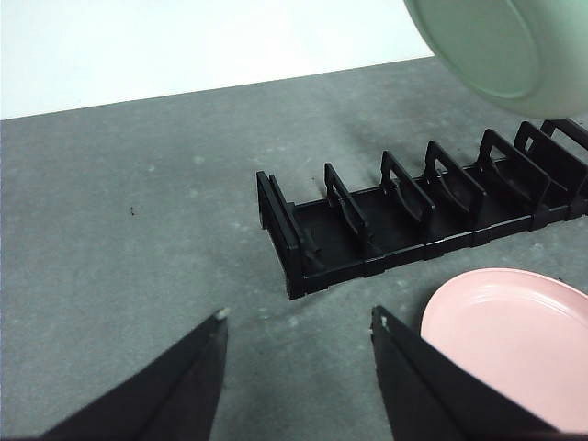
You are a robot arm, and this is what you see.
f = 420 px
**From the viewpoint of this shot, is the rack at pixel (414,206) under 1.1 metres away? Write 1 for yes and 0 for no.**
1

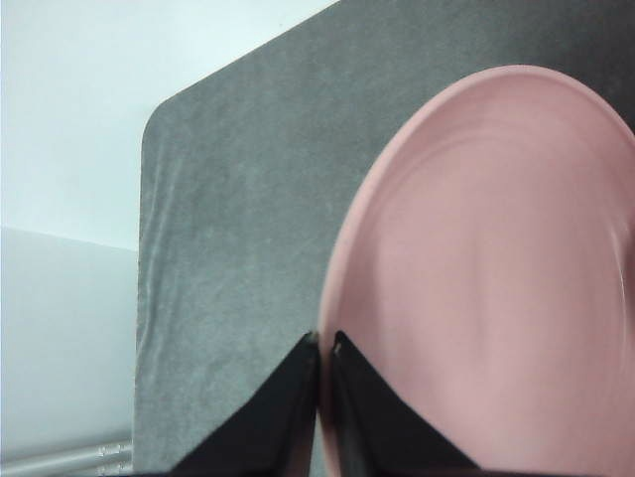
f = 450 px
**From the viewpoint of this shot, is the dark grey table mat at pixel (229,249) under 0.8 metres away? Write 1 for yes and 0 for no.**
1

